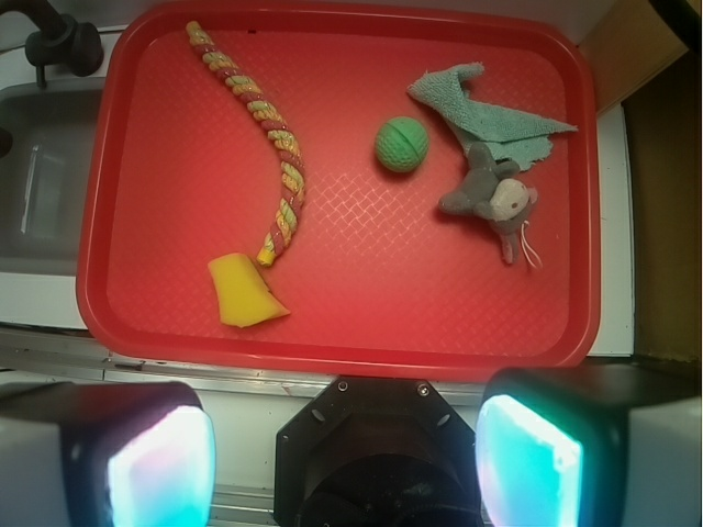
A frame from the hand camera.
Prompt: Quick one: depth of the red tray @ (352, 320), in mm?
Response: around 283 millimetres

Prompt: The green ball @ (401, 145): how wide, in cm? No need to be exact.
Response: around 4 centimetres

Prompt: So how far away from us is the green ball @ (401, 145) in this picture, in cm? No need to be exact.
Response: around 26 centimetres

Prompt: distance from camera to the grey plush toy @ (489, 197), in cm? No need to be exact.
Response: around 26 centimetres

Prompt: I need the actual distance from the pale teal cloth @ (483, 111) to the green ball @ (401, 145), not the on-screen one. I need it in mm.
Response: around 80 millimetres

